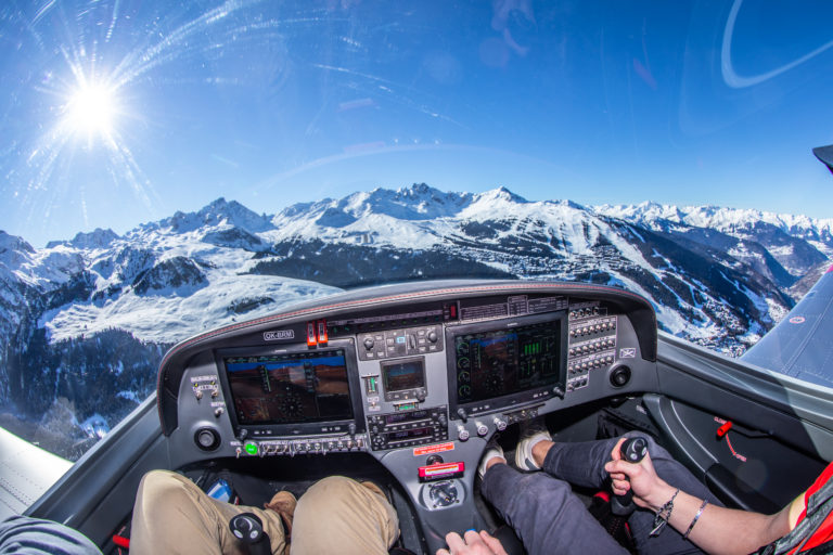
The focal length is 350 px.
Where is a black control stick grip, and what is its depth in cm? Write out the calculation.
Location: (630, 456)
Edge pixels: (619, 515), (637, 437)
Apparent span = sqrt((637 - 619)^2 + (515 - 437)^2) = 80 px
Actual span ≈ 12.9 cm
Distance from the camera = focal length * actual span / apparent span = 350 * 12.9 / 80 = 56.4 cm
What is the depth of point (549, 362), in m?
0.78
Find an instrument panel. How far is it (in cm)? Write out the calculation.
Location: (405, 377)
Edge pixels: (162, 412), (652, 347)
Apparent span = sqrt((652 - 162)^2 + (412 - 347)^2) = 494 px
Actual span ≈ 102.0 cm
Distance from the camera = focal length * actual span / apparent span = 350 * 102.0 / 494 = 72.3 cm
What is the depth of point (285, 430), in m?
0.72
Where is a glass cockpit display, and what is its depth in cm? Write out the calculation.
Location: (290, 387)
Edge pixels: (229, 386), (348, 387)
Apparent span = sqrt((348 - 229)^2 + (387 - 386)^2) = 119 px
Actual span ≈ 23.7 cm
Distance from the camera = focal length * actual span / apparent span = 350 * 23.7 / 119 = 69.7 cm
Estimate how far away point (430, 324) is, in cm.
70.4
